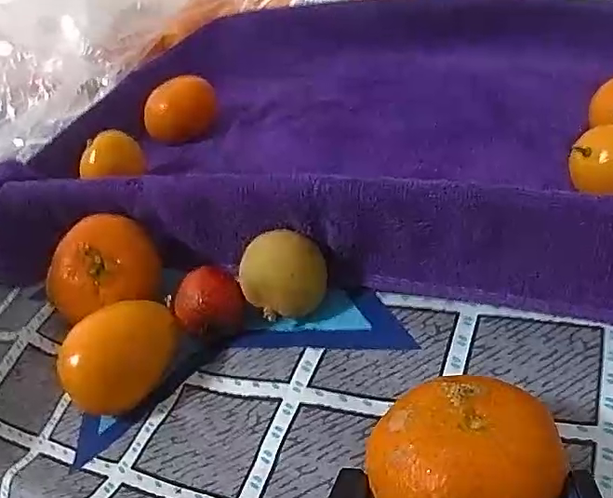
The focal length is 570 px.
Operator: What's the distance to point column 535, row 208 from the camera position? Report lengths in cm.
Robot: about 14.4 cm
Operator: Depth to point column 561, row 95, please. Report lengths in cm.
Robot: about 24.9 cm
Operator: Report the depth value at point column 280, row 350. Report lengths in cm.
Robot: about 17.4 cm
Operator: Could you estimate how far point column 379, row 287 is from the camera? Report lengths in cm.
Robot: about 18.0 cm
Operator: Camera-to-point column 599, row 308 range? Report lengths in cm.
Robot: about 14.5 cm
Operator: Please report the distance between the lens and point column 255, row 103. Report lengths in cm.
Robot: about 31.8 cm
Operator: How far is point column 400, row 266 from where the picture was taken? Report lengths in cm.
Robot: about 17.3 cm
Operator: What distance separates point column 535, row 208 from point column 561, row 95? Report lengths in cm.
Robot: about 13.6 cm
